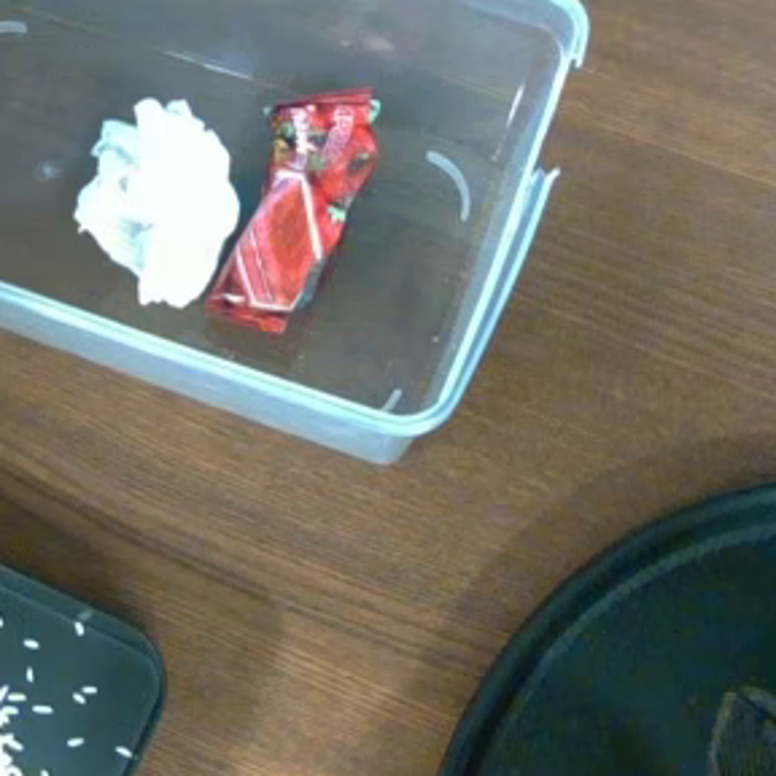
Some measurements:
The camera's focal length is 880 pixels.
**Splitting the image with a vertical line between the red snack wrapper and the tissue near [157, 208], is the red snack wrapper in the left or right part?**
right

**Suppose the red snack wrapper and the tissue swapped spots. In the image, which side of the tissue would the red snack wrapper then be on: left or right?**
left

